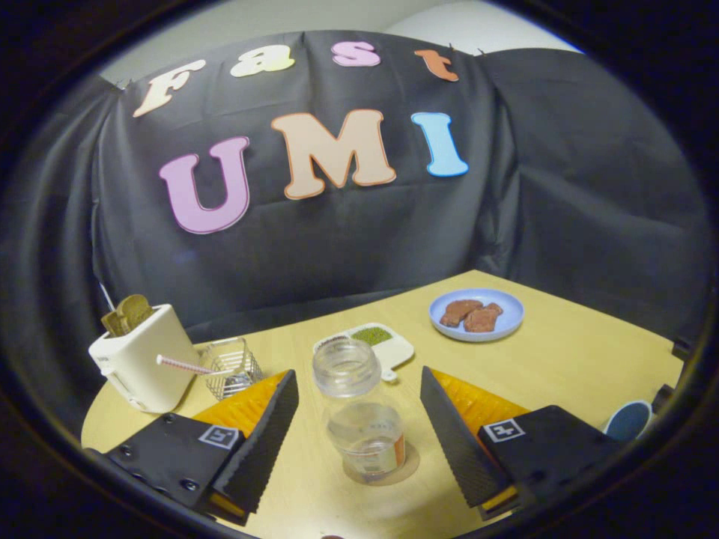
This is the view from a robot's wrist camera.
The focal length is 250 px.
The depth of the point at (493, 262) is 869 millimetres.
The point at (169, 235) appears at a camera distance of 516 millimetres.
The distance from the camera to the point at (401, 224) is 702 millimetres.
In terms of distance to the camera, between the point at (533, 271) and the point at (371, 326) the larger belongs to the point at (533, 271).
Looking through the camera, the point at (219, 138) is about 506 millimetres away.
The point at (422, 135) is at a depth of 683 millimetres.
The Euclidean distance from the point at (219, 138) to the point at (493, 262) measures 1062 millimetres.
